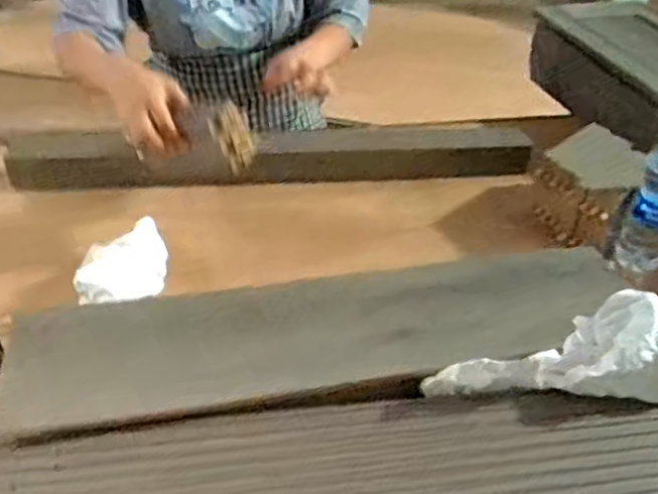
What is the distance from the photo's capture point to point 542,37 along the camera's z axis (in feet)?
4.327

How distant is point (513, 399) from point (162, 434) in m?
0.354

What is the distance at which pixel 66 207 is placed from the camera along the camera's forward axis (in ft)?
3.248

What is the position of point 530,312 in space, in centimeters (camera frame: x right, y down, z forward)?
(22.6, 7.3, 72.2)

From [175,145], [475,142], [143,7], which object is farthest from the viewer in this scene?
[475,142]

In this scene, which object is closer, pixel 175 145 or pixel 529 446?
pixel 529 446

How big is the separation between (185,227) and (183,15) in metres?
0.372

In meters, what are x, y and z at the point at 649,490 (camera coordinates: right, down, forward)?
(0.297, 0.226, 0.592)

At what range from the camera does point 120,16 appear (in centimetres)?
104.8

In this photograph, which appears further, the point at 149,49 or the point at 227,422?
the point at 149,49

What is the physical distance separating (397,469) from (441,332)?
0.190 metres

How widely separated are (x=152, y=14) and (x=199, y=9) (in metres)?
0.077

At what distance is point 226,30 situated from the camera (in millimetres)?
1081

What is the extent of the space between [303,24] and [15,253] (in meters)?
0.591

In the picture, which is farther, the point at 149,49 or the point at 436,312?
the point at 149,49

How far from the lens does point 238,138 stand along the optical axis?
2.785ft

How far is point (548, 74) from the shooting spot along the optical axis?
1.281 metres

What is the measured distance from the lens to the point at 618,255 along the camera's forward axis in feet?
3.159

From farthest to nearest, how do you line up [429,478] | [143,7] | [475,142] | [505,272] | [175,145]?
[475,142] → [143,7] → [175,145] → [505,272] → [429,478]

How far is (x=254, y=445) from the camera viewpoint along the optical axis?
0.635 metres

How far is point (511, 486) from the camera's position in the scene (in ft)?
1.952

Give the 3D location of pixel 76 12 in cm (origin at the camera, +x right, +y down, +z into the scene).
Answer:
(-39.1, -36.3, 102.5)

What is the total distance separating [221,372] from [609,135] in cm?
73.3
